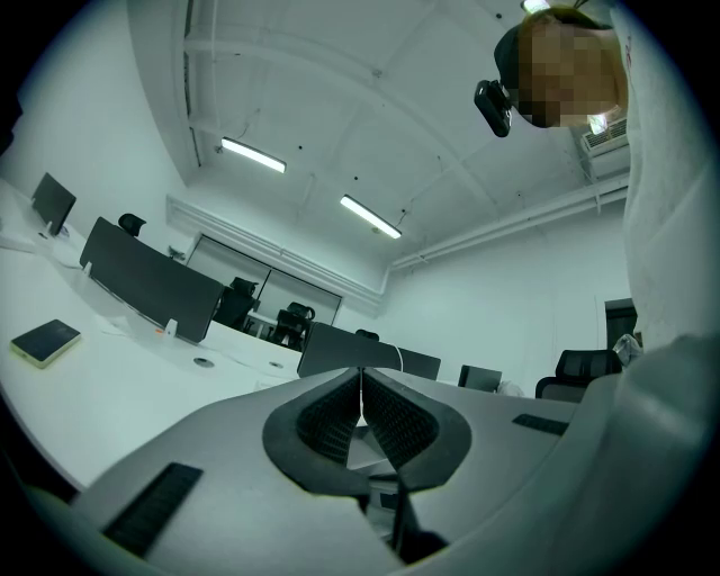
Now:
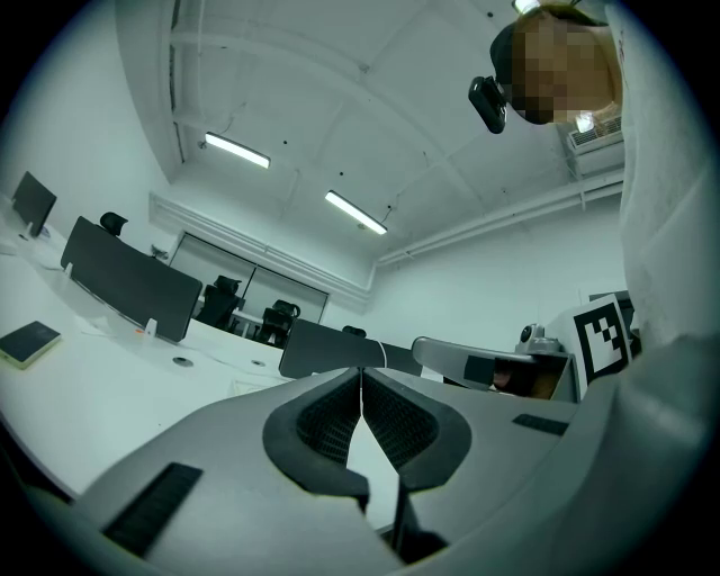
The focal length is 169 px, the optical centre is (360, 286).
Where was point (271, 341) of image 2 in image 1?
[285, 342]
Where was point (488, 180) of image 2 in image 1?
[503, 184]
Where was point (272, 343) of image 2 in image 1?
[286, 345]
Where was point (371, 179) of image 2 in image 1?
[386, 183]
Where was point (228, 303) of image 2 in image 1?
[245, 304]
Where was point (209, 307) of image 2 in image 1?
[225, 308]
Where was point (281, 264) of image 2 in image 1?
[296, 267]
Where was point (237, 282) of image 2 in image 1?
[254, 284]
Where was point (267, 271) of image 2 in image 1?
[281, 274]
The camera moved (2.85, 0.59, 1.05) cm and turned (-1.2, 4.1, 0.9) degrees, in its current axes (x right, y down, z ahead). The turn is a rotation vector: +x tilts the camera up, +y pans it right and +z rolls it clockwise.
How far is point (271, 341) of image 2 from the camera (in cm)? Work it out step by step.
In image 1: (285, 342)
Lens distortion: too large to triangulate
Depth by eye ≈ 248.5 cm
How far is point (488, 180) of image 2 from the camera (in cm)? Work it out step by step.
In image 1: (503, 184)
Lens distortion: too large to triangulate
Depth by eye ≈ 191.3 cm
